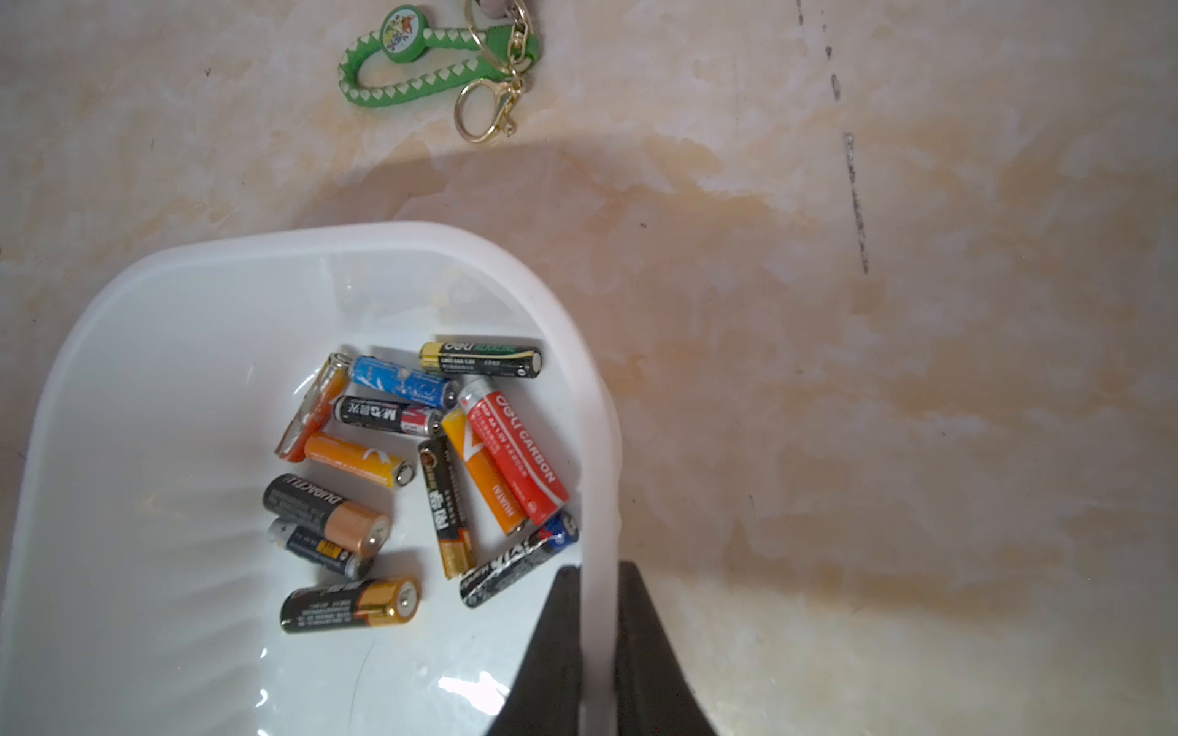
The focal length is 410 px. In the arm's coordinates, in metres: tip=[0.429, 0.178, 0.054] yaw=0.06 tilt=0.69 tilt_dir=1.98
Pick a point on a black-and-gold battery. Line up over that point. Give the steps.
Black-and-gold battery: pixel (370, 601)
Going straight down, the gripper lands at: (628, 554)
Error right in the image ~ -0.086 m
Error up in the image ~ -0.017 m
Image right, in the arm's axes = (cos(yaw), sin(yaw)) = (cos(0.06), sin(0.06)) = (0.998, 0.060)
Image up, in the arm's axes = (-sin(yaw), cos(yaw)) = (-0.060, 0.998)
Move = error right * image right + error up * image up = -0.086 * (0.998, 0.060) + (-0.017) * (-0.060, 0.998) = (-0.085, -0.022) m
Target = tip + move = (0.429, 0.178) + (-0.085, -0.022) = (0.344, 0.156) m
Length of the move = sqrt((-0.085)**2 + (-0.022)**2) = 0.088 m
Lined up before the move (within 0.02 m)? 0.088 >= 0.02, so no
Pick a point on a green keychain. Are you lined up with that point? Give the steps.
Green keychain: pixel (509, 47)
Going straight down, the gripper lands at: (628, 554)
Error right in the image ~ -0.041 m
Error up in the image ~ 0.171 m
Image right, in the arm's axes = (cos(yaw), sin(yaw)) = (cos(0.06), sin(0.06)) = (0.998, 0.060)
Image up, in the arm's axes = (-sin(yaw), cos(yaw)) = (-0.060, 0.998)
Move = error right * image right + error up * image up = -0.041 * (0.998, 0.060) + 0.171 * (-0.060, 0.998) = (-0.051, 0.168) m
Target = tip + move = (0.429, 0.178) + (-0.051, 0.168) = (0.378, 0.346) m
Length of the move = sqrt((-0.051)**2 + 0.168**2) = 0.176 m
Lined up (within 0.02 m)? 0.176 >= 0.02, so no
